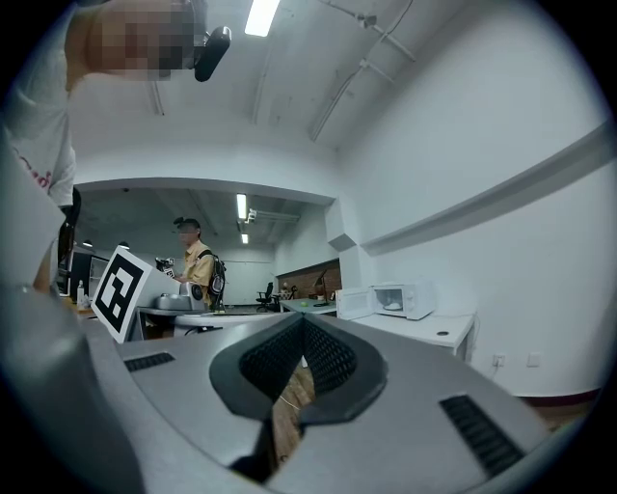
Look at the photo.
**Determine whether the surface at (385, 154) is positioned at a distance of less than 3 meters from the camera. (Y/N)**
Y

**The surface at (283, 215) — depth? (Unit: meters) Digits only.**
3.81

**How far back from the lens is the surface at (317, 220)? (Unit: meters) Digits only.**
2.90

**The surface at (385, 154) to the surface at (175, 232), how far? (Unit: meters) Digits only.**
6.81

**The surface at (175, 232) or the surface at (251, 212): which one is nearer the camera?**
surface at (251, 212)

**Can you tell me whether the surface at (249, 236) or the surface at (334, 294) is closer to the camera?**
surface at (334, 294)

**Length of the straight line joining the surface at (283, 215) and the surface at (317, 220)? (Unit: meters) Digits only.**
1.26

